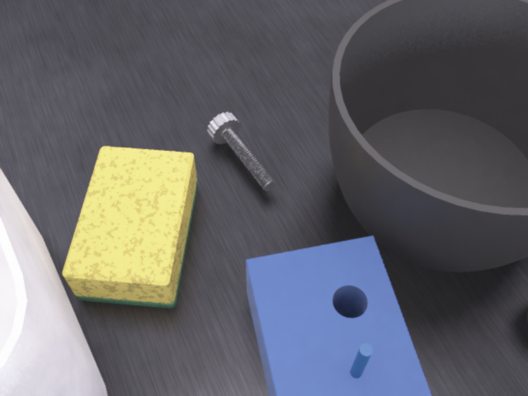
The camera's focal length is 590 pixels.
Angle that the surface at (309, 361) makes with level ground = 0°
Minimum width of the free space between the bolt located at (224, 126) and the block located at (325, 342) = 7.0 centimeters
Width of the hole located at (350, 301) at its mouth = 2.0 centimeters
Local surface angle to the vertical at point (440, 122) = 90°
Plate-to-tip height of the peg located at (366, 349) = 3.5 centimeters
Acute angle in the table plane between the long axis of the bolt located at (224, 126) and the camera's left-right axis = 57°
